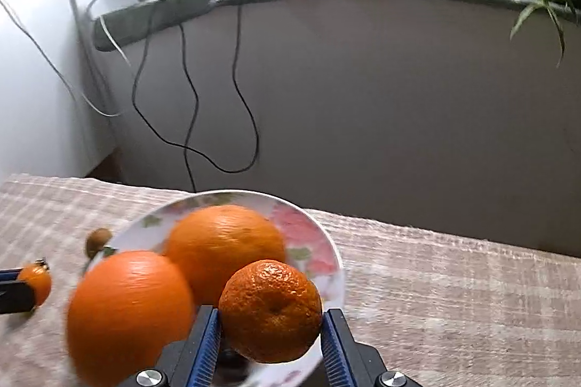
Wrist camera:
> Moving the brown fruit at (x=269, y=306) toward the tomato at (x=38, y=275): is that a move to the left or to the right in this view?
left
> Can you tell whether the brown fruit at (x=269, y=306) is farther from the camera or closer to it than the tomato at (x=38, y=275)?
closer
> Does the brown fruit at (x=269, y=306) exceed the width that fits between gripper fingers opened to 2 cm?
yes
